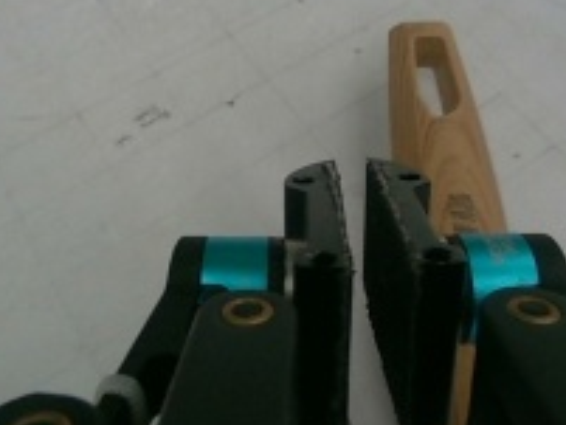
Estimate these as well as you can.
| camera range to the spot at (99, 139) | 16.0 centimeters. |
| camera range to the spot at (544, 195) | 14.8 centimeters. |
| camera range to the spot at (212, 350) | 6.2 centimeters. |
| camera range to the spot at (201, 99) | 16.5 centimeters. |
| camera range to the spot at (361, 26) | 17.4 centimeters. |
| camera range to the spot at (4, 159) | 15.9 centimeters. |
